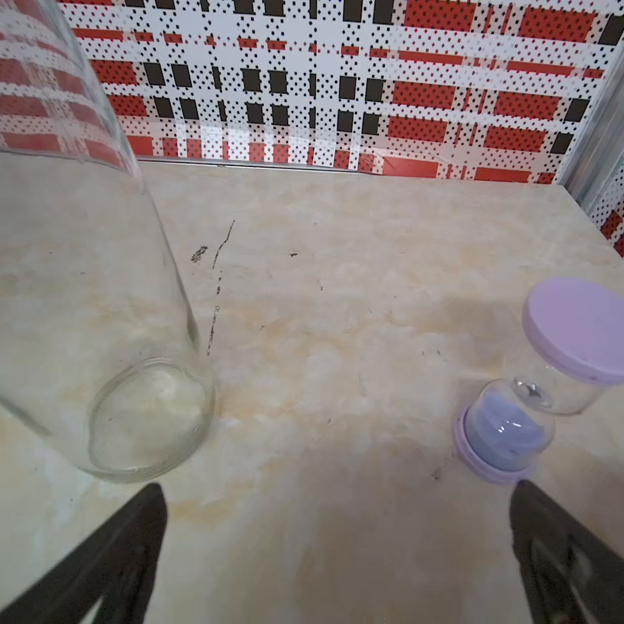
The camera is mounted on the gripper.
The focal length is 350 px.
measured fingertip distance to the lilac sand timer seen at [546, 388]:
0.097 m
